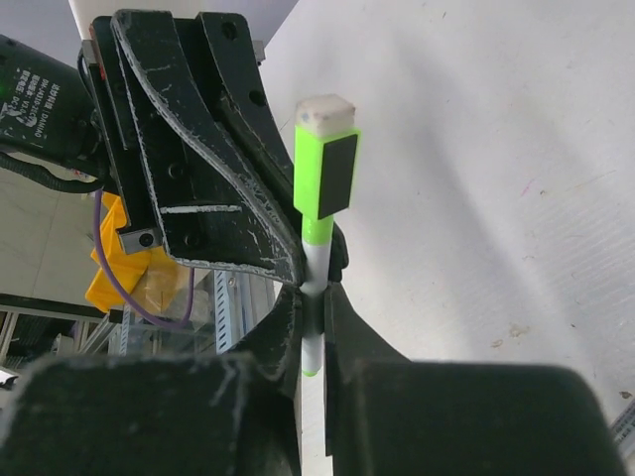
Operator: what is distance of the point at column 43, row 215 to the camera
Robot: 2495 mm
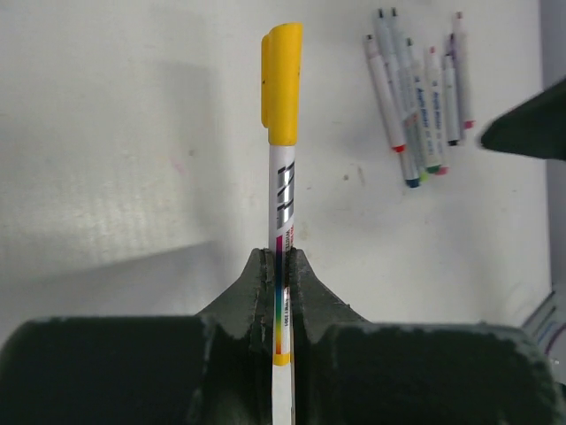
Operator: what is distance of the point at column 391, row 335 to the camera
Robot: 33 mm
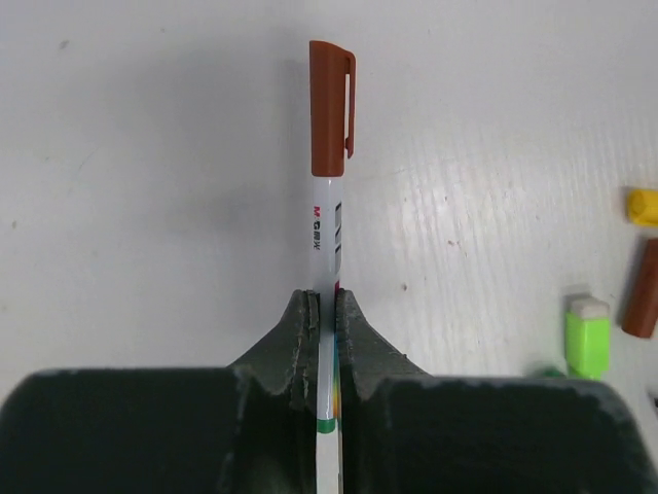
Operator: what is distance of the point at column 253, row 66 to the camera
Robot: 156 mm
